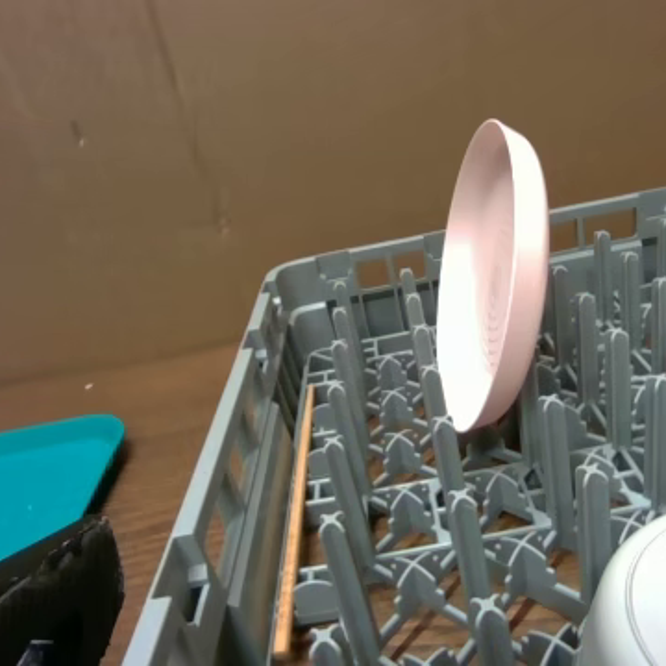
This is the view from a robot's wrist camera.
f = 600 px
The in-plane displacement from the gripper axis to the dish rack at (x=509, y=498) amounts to 2 inches right and 6 inches down.
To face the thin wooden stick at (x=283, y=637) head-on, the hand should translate 2 inches left and 7 inches down.
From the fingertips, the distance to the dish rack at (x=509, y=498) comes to 10 inches.
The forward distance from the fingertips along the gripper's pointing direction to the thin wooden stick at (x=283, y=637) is 5 inches.
